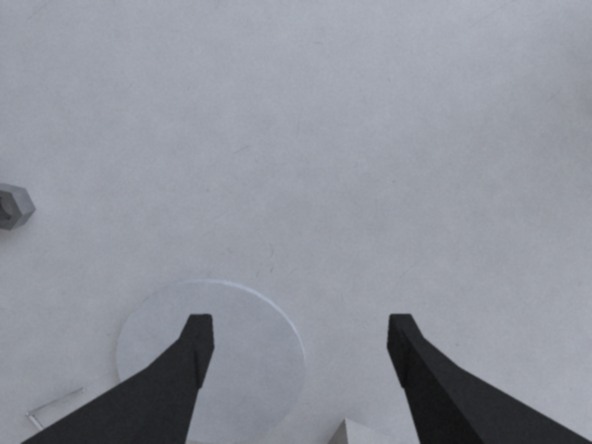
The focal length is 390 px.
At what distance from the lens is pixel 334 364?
0.218 meters

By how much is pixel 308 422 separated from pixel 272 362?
1.91 inches

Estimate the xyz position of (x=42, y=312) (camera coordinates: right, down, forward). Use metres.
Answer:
(-0.137, 0.049, 0.212)

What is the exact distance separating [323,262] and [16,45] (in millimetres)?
171

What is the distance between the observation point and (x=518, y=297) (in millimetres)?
204

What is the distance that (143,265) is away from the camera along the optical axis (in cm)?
20.3

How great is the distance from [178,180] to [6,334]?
135mm

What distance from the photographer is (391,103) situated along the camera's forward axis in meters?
0.177

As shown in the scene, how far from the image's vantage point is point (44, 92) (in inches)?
7.05

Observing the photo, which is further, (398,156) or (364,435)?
(364,435)

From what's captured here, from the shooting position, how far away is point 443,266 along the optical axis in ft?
0.655

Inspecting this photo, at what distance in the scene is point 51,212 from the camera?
0.642ft

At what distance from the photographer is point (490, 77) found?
17.3cm

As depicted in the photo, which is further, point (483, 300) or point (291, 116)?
point (483, 300)

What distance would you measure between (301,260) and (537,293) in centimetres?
12.4

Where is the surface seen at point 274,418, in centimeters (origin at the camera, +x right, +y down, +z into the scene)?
(-1.2, 11.3, 22.5)

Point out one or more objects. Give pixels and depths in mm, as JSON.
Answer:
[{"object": "coaster", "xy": [240, 362], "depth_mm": 214}, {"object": "nut", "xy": [18, 205], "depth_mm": 185}]

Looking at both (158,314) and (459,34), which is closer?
(459,34)
